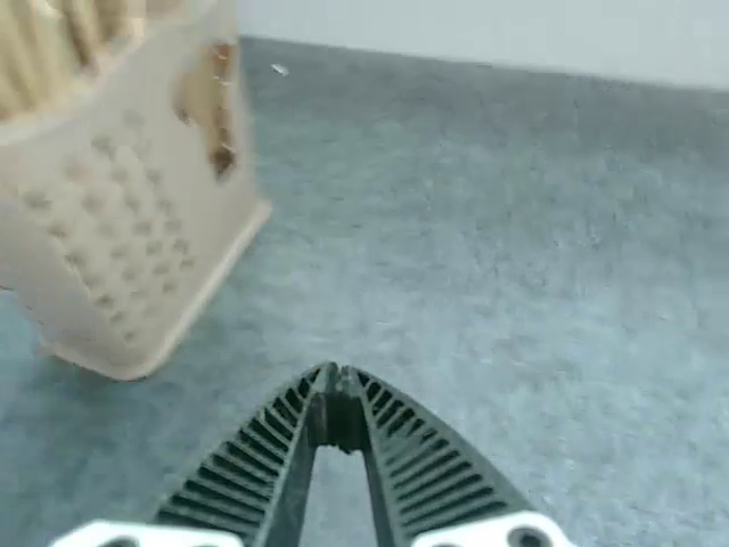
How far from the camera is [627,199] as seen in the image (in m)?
0.364

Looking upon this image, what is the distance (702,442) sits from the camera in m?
0.262

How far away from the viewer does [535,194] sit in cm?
36.3

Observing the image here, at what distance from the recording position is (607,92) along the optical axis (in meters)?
0.440

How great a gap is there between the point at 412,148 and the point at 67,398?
0.270 metres

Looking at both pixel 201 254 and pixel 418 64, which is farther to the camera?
pixel 418 64

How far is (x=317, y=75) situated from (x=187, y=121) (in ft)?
0.711

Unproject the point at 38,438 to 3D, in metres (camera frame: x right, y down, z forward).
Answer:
(-0.160, 0.077, 0.242)

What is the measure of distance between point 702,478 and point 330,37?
442mm

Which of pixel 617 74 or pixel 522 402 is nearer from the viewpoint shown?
pixel 522 402

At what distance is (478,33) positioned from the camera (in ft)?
1.495

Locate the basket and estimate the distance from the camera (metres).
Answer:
[115,239], 0.218 metres

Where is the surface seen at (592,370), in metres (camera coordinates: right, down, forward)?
(0.118, 0.053, 0.282)

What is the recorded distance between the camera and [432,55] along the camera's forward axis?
0.473 metres

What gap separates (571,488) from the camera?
0.244 m

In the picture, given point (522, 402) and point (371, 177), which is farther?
point (371, 177)

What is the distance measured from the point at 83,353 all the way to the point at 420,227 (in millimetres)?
206

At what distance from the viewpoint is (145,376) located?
26.4 cm
